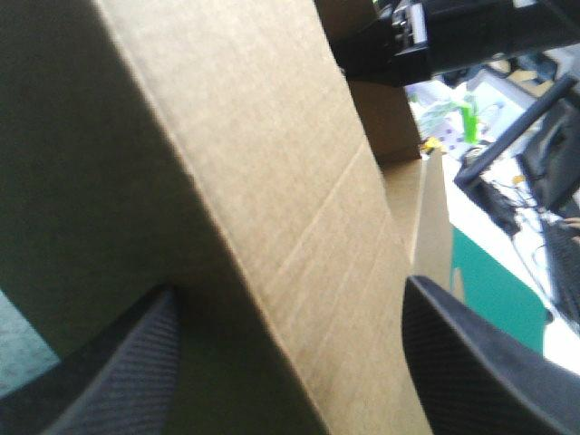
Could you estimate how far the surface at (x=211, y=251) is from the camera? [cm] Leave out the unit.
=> 11
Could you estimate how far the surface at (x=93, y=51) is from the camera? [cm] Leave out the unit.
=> 10
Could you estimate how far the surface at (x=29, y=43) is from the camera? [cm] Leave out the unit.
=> 10
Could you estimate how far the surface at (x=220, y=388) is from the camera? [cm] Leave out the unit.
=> 13
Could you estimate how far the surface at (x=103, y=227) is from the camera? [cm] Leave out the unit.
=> 12
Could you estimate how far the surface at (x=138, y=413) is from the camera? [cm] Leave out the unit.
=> 9
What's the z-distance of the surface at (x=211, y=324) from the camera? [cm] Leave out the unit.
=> 12
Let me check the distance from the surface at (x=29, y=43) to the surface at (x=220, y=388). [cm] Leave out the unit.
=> 10
